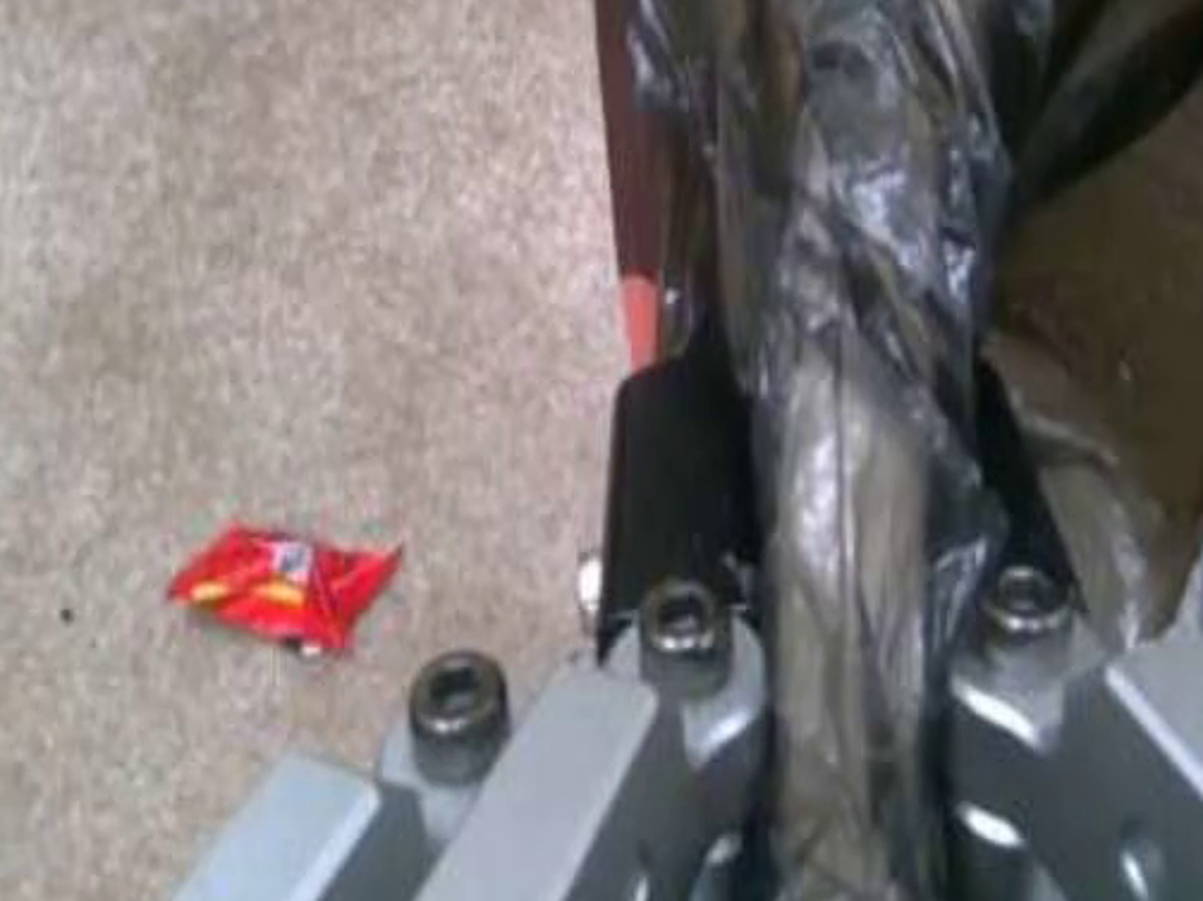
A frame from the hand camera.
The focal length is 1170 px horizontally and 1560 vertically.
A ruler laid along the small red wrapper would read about 70 mm.
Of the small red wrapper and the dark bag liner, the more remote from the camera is the small red wrapper.
